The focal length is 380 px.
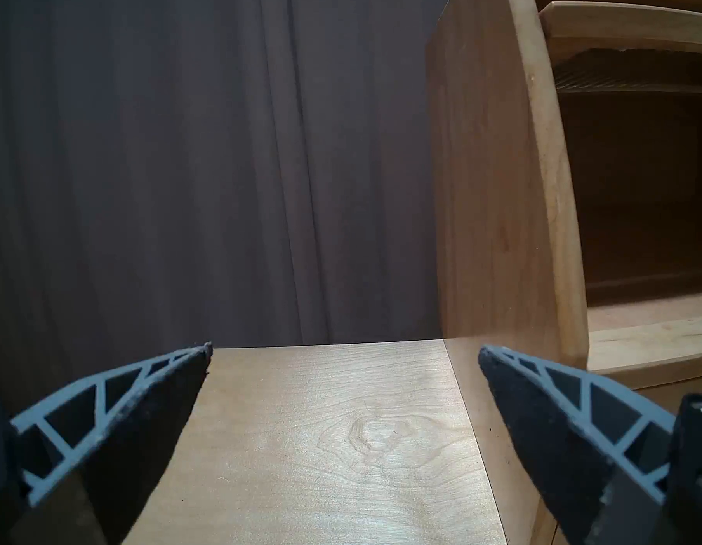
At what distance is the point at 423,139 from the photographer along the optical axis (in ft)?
3.192

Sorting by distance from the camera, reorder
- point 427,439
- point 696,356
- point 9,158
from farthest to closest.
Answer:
1. point 9,158
2. point 427,439
3. point 696,356

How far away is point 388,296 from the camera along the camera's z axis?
1.089 m

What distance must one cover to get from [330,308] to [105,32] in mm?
1044

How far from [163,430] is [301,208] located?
97.2 cm

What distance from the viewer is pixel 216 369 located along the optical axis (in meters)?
0.506

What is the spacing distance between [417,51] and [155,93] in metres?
0.728

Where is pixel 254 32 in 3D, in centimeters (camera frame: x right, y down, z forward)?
(-25.4, -62.7, 91.1)

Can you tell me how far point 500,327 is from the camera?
0.244 metres

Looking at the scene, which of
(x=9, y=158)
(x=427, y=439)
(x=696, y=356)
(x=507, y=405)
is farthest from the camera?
(x=9, y=158)

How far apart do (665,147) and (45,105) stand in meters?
1.523

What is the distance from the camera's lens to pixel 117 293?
1.130 metres

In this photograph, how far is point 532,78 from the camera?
0.167 metres

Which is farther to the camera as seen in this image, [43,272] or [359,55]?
[43,272]

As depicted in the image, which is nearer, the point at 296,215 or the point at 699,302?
the point at 699,302

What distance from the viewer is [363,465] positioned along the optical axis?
33.5 centimetres

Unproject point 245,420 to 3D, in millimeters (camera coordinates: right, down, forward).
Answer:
(-115, 161, 407)

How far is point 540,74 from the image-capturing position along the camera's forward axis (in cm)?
16.6

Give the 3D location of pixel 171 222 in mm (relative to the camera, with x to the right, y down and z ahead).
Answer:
(-519, -140, 1057)

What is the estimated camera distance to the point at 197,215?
104.7 centimetres

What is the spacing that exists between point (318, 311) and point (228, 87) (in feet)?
2.192

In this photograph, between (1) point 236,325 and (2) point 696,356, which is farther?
(1) point 236,325

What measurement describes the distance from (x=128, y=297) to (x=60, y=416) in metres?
1.240
